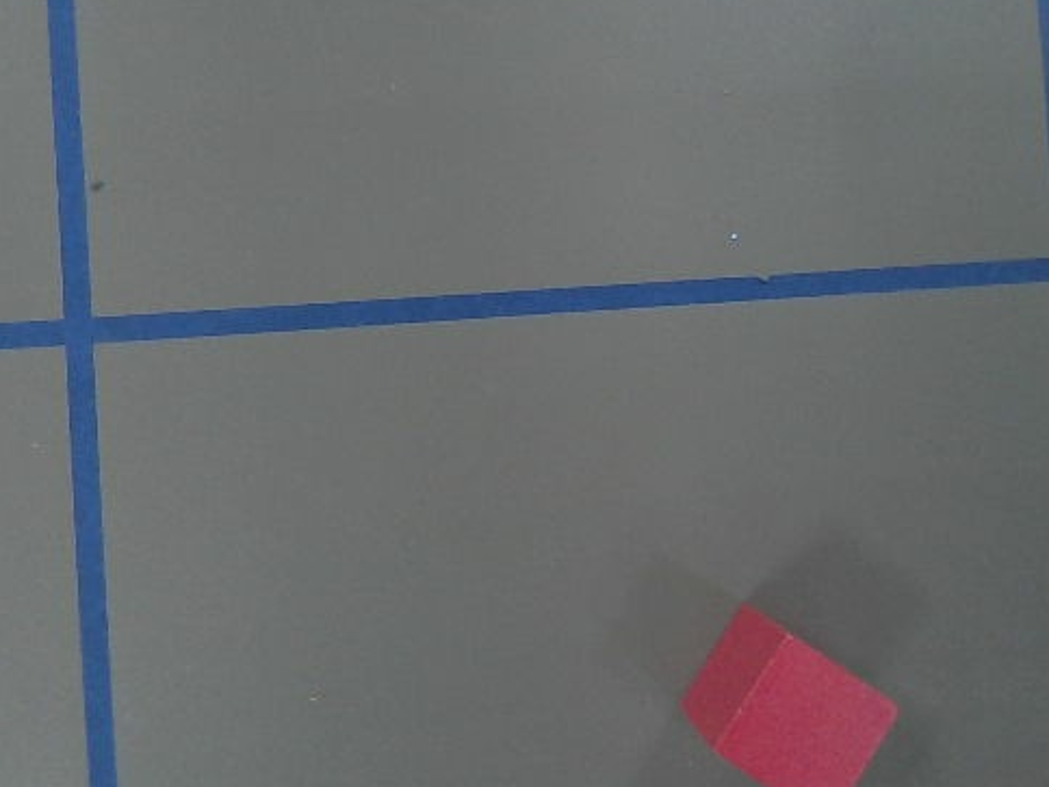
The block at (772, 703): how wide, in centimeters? around 6.7 centimeters
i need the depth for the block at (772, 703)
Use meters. around 0.357 meters
